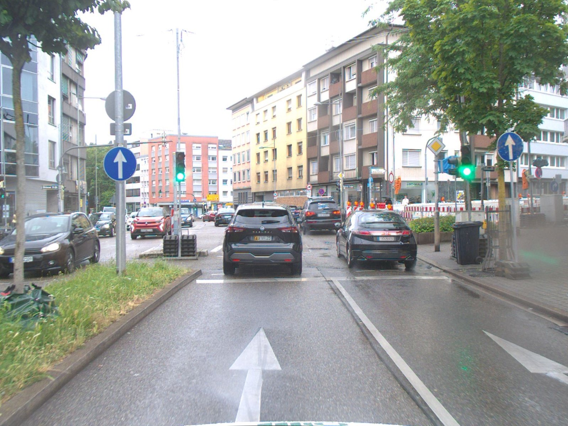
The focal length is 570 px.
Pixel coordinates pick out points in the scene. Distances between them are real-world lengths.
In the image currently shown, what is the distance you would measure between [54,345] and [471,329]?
200 inches

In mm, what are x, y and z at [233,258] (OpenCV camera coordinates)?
(-1080, 937, 12301)

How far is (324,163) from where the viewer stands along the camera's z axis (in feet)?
214

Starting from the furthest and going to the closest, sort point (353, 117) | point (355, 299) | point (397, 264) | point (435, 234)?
1. point (353, 117)
2. point (435, 234)
3. point (397, 264)
4. point (355, 299)

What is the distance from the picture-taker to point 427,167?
5531 centimetres

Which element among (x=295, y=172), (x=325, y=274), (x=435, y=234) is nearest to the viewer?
(x=325, y=274)

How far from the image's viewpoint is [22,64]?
19.9ft

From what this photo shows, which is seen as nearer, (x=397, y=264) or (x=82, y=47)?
(x=82, y=47)

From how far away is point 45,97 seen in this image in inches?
1541

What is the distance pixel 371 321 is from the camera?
26.1ft

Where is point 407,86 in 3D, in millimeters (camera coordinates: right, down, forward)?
(5067, -4950, 23620)

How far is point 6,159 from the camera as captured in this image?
2841 cm

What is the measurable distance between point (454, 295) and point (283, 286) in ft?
10.5

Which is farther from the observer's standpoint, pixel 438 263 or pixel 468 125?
pixel 438 263

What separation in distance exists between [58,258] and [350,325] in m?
8.76

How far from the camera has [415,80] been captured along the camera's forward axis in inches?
891

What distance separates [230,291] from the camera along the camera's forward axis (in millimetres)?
10465

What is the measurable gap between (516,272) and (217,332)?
7529 mm

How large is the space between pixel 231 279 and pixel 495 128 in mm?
6684

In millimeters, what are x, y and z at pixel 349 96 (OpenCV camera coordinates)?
(6807, -11557, 59778)

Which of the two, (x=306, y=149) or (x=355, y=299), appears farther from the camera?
(x=306, y=149)

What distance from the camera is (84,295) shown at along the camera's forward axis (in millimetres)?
7832

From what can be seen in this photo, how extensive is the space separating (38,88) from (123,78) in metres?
27.6
